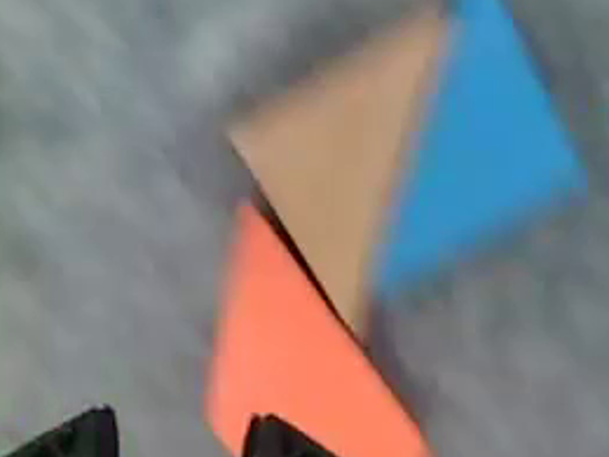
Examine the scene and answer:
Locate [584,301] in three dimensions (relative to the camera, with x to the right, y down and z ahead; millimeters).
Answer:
(43, 11, 168)

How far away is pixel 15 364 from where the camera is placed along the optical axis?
0.16 m

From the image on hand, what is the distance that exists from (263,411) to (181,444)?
1.8 centimetres

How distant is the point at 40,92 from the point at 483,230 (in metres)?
0.07

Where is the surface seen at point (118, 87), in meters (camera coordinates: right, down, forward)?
(-0.027, -0.020, 0.151)

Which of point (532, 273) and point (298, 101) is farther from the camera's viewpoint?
point (532, 273)

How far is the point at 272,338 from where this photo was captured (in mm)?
154

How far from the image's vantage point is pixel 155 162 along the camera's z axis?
6.08 inches

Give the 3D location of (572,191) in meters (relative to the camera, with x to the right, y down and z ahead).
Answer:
(0.040, -0.005, 0.163)

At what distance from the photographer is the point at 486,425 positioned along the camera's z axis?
17.2 cm

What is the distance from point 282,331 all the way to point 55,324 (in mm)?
35

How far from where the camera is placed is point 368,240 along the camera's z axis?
0.496 feet

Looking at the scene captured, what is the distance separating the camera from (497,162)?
15.1cm

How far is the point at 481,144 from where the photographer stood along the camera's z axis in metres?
0.15

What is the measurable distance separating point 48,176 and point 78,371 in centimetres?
3.1

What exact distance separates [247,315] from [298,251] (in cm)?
1.2

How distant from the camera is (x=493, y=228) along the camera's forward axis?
6.03 inches

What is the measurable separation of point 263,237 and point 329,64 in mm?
27

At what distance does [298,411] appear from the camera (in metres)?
0.16
